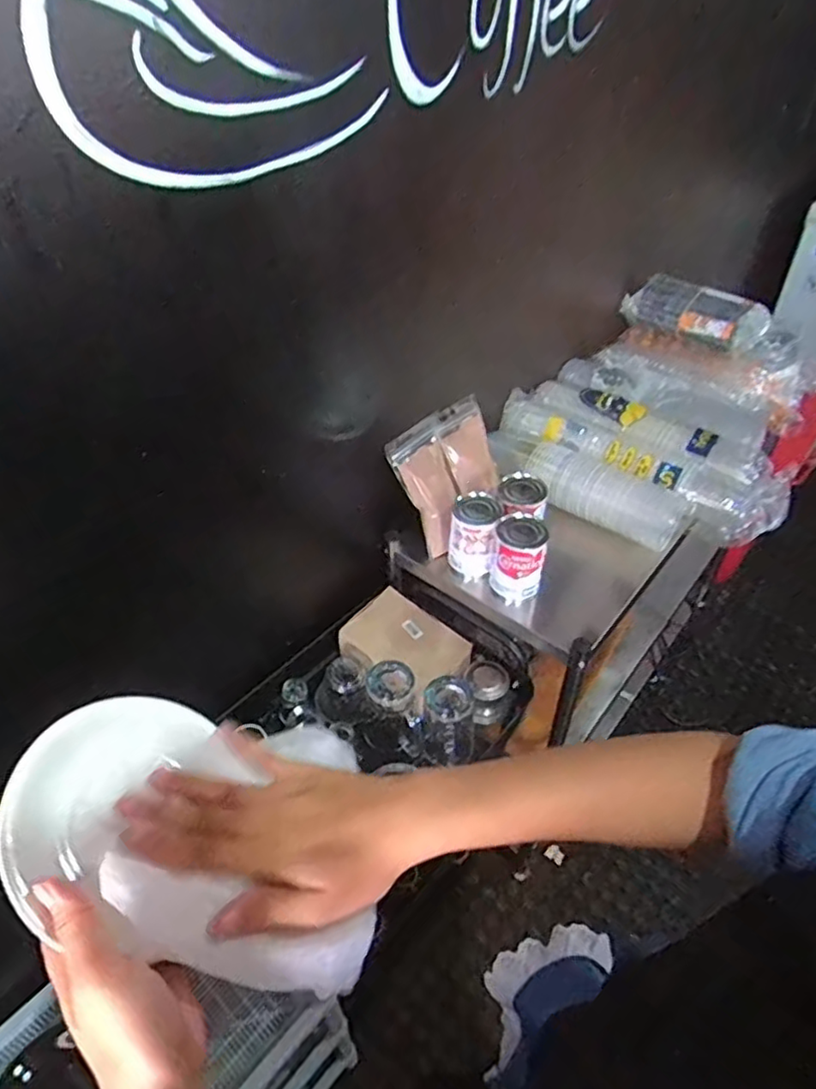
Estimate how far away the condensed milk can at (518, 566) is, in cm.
88.5
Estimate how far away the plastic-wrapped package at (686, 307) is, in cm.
125.3
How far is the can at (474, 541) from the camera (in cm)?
91.3
